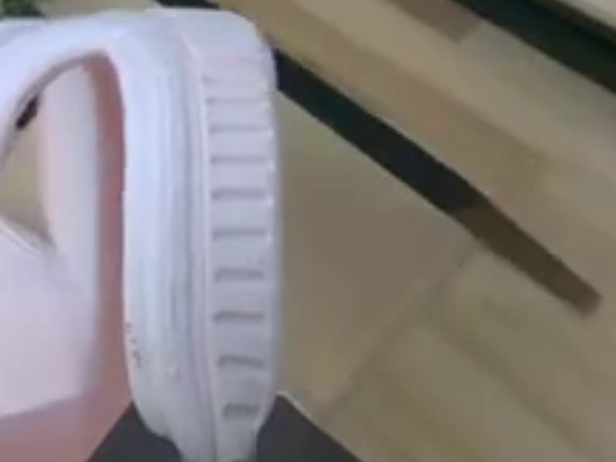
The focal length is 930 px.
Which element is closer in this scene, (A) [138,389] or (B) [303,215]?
(A) [138,389]

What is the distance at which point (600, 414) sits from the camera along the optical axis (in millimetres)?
418

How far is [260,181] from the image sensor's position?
102mm

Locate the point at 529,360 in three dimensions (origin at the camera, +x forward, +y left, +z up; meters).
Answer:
(0.437, -0.095, -0.058)

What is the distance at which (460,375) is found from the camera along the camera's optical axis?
0.448 metres

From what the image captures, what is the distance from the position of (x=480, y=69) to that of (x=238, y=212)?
40.3 centimetres

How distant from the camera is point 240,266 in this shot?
0.100 metres

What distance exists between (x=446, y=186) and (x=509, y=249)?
45mm

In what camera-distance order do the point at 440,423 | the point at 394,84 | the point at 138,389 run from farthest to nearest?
1. the point at 394,84
2. the point at 440,423
3. the point at 138,389

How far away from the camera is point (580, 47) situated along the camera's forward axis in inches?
18.33

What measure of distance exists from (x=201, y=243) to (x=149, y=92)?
0.018 m

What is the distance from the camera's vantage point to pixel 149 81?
0.104 meters

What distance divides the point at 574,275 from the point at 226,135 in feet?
1.181

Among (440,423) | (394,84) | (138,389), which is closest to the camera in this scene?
(138,389)

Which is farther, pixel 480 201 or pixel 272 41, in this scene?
pixel 272 41

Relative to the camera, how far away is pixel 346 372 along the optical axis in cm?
47.2

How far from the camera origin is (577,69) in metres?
0.464

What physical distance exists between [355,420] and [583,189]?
0.149 m

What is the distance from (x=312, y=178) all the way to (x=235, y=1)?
0.435ft

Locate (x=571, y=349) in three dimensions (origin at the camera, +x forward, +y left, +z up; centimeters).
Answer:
(43.1, -11.1, -5.2)

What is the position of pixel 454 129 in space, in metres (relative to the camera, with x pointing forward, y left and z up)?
(0.484, -0.069, 0.049)

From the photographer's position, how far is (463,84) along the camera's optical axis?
488 mm

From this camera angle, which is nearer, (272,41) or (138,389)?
(138,389)
